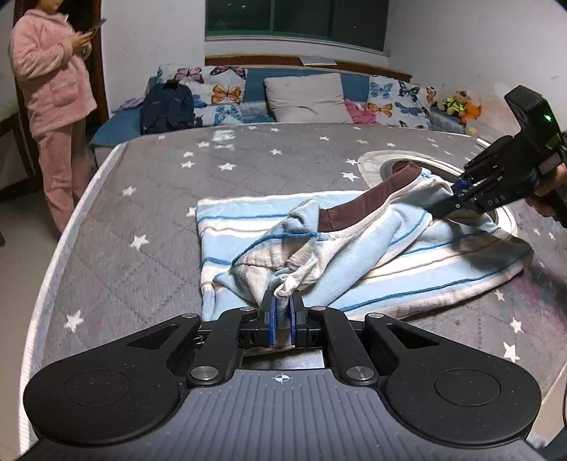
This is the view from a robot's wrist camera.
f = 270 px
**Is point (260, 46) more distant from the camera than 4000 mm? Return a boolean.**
False

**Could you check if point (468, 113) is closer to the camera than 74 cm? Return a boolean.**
False

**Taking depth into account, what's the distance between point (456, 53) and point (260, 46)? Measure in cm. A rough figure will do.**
184 cm or so.

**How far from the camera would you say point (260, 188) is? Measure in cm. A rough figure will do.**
About 35 cm from the camera.

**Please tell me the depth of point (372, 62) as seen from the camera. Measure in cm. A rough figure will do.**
244 cm or so.

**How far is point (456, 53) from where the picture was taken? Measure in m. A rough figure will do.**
1.56 m.

